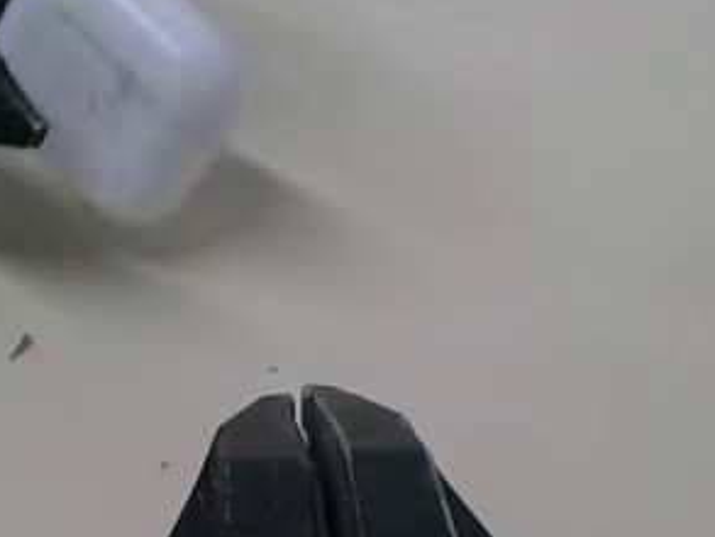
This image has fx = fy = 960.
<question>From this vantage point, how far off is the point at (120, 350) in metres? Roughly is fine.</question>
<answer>0.19 metres</answer>
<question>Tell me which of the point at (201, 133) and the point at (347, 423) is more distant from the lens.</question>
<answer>the point at (201, 133)</answer>
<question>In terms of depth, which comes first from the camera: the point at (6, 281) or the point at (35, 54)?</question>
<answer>the point at (35, 54)</answer>
